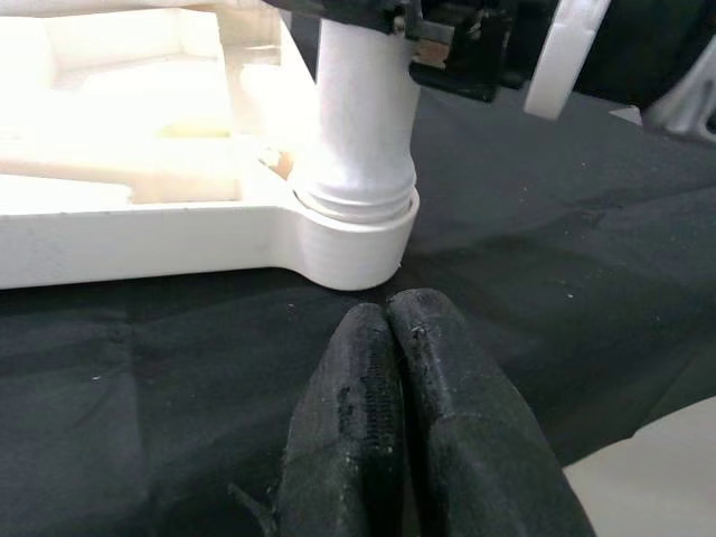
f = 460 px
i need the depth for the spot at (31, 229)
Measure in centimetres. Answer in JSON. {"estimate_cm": 16.8}
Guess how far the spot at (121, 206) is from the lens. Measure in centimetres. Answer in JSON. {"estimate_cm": 17.3}
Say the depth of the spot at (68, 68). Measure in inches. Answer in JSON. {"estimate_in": 13.1}
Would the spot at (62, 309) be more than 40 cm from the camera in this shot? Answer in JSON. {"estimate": false}
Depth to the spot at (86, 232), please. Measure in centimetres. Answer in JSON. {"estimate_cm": 17.4}
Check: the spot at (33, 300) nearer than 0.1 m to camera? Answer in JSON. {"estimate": false}
